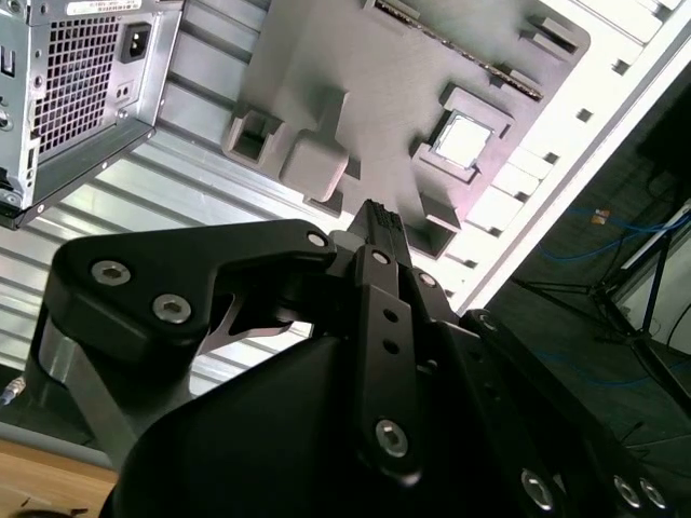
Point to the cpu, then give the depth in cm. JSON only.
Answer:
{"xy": [462, 139], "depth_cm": 33.4}

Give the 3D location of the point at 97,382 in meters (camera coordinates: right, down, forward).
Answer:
(-0.041, 0.021, 0.071)

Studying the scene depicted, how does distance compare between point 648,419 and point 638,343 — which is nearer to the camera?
point 638,343

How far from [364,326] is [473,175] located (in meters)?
0.29

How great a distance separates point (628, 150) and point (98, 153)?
4.456ft

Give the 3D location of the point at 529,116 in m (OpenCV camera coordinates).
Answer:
(0.145, -0.111, 0.333)

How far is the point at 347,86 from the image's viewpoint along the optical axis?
329 millimetres

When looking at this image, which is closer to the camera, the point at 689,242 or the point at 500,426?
the point at 500,426

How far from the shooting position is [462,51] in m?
0.29

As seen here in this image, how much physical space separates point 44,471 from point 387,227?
98.3cm

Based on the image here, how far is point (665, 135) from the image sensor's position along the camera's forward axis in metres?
1.17

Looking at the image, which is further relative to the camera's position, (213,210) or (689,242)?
(689,242)

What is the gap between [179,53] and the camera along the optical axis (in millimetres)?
325

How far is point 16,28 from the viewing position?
0.539 ft

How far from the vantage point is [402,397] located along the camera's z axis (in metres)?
0.07

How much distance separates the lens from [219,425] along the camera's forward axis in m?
0.06

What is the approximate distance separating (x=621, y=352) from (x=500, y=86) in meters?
1.65

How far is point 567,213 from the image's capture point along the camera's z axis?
1.31 m
